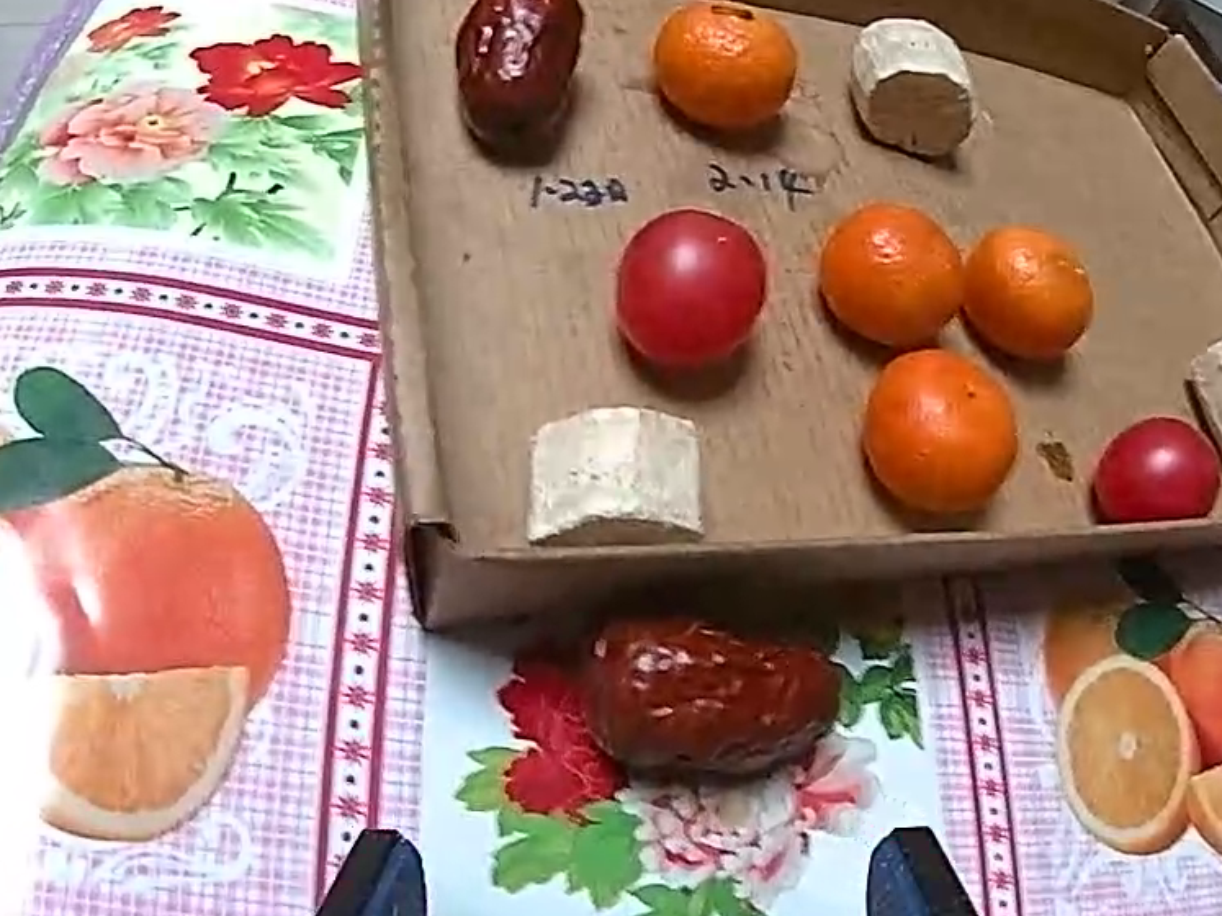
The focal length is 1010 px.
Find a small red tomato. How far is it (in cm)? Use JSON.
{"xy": [689, 290], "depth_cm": 18.4}
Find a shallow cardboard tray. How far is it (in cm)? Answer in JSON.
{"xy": [1106, 134], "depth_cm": 31.4}
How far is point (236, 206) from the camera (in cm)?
18.9
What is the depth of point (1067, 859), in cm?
19.1
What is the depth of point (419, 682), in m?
0.166
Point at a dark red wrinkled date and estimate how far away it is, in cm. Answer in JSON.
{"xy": [679, 695], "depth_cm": 15.6}
